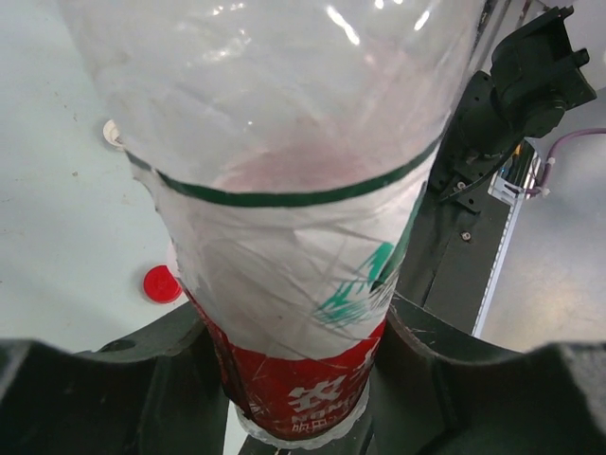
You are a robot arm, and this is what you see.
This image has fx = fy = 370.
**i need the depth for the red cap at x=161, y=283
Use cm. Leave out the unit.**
31.3

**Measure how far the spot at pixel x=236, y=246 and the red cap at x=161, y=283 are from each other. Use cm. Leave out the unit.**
27.6

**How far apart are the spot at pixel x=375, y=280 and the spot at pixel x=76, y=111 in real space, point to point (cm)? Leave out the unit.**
38.2

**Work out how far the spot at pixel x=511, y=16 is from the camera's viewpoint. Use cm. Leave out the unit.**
54.8

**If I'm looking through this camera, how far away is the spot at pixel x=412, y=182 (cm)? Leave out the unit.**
6.4

